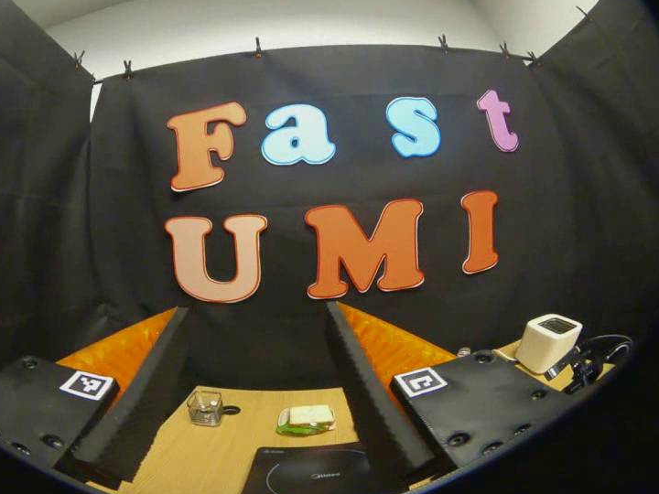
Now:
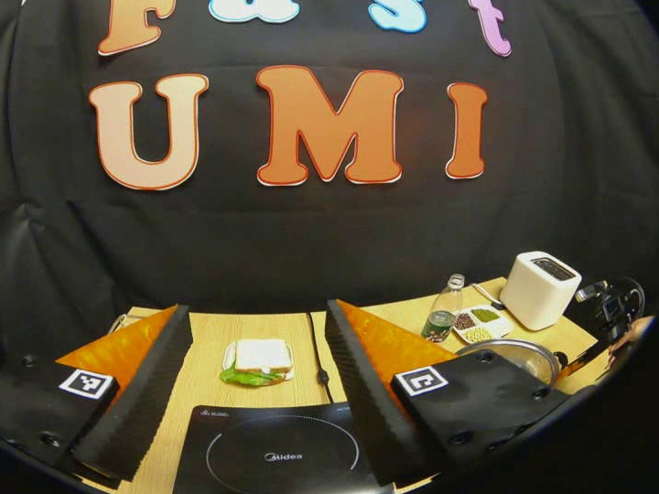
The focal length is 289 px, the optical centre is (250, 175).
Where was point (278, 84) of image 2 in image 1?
[322, 222]
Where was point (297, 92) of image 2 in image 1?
[337, 227]
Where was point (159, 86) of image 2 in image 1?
[227, 223]
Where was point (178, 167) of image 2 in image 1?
[244, 287]
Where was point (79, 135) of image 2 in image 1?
[151, 250]
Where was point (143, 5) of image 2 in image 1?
[205, 144]
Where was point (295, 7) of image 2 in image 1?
[332, 147]
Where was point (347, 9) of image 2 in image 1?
[374, 143]
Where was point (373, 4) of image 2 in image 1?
[396, 133]
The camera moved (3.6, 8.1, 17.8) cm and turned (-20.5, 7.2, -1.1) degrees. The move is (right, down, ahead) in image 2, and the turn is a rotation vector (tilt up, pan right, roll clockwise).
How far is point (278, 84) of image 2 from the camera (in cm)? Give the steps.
In image 1: (322, 222)
Lens distortion: too large to triangulate
Depth by eye ≈ 58.4 cm
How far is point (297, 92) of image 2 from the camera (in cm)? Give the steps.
In image 1: (337, 227)
Lens distortion: too large to triangulate
Depth by eye ≈ 58.6 cm
